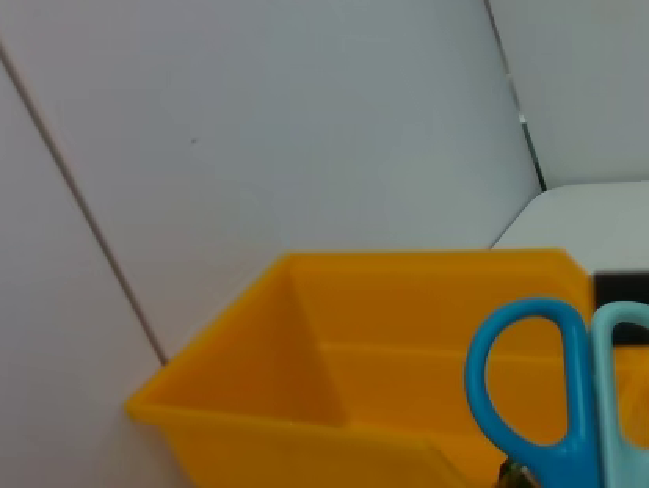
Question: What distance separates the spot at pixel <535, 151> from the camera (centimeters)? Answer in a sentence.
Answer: The spot at pixel <535, 151> is at a depth of 79.6 cm.

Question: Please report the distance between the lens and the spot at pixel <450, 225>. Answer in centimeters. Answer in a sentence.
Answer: The spot at pixel <450, 225> lies at roughly 70.8 cm from the camera.

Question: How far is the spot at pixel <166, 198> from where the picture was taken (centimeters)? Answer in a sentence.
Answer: The spot at pixel <166, 198> has a depth from the camera of 50.6 cm.

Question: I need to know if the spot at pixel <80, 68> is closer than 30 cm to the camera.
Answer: No

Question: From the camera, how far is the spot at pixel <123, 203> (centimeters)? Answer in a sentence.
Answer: The range from the camera to the spot at pixel <123, 203> is 48.5 cm.

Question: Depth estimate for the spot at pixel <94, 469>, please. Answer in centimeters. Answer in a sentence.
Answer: The z-distance from the camera to the spot at pixel <94, 469> is 47.3 cm.

